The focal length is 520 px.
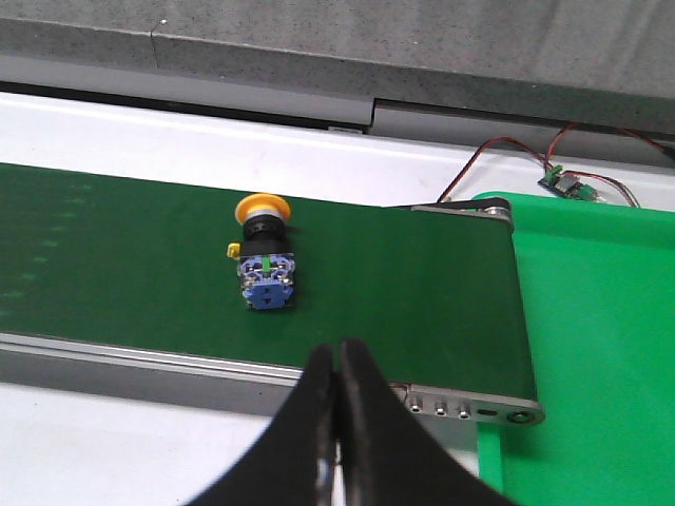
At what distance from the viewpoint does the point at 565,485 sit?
333 millimetres

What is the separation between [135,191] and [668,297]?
0.44 m

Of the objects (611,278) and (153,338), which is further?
(611,278)

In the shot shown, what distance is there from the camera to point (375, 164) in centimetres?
54.4

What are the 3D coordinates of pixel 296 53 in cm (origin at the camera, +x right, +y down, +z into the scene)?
(-3.6, -18.1, 50.3)

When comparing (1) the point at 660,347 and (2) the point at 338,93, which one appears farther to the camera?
(2) the point at 338,93

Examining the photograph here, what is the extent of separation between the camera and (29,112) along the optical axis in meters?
0.56

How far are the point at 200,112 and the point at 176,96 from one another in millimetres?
30

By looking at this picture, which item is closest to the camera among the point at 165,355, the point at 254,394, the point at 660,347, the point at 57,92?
the point at 165,355

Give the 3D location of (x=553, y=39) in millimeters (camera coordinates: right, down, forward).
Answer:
(232, -213, 554)

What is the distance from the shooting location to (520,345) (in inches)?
12.88

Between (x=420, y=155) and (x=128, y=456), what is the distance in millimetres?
391

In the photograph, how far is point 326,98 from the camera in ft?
1.83

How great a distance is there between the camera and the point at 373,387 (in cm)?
9.0

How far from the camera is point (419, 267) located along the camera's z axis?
1.203ft

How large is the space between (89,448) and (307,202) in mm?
222

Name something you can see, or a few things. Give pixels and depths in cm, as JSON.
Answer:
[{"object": "button", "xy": [265, 256], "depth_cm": 31.6}, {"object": "bright green tray", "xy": [591, 349], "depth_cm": 40.3}]

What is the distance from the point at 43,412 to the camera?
1.139 ft
